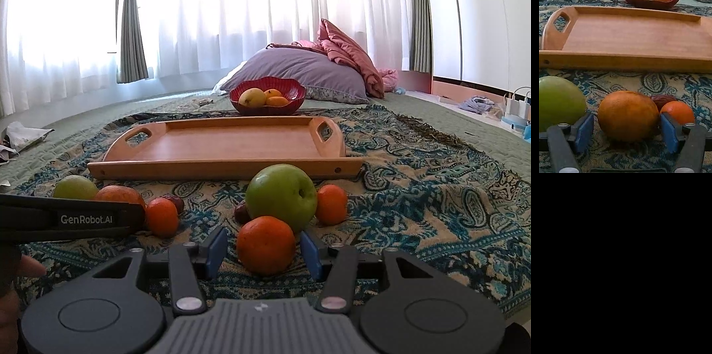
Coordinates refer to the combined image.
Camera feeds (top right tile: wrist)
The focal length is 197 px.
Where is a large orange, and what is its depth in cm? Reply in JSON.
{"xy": [627, 115], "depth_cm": 14.2}
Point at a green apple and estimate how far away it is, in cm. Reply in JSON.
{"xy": [554, 103], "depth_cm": 13.8}
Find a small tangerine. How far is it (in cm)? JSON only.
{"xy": [677, 111], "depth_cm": 16.8}
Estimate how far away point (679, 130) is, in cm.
10.3
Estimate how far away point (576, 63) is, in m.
0.25
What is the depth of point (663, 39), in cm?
35.6
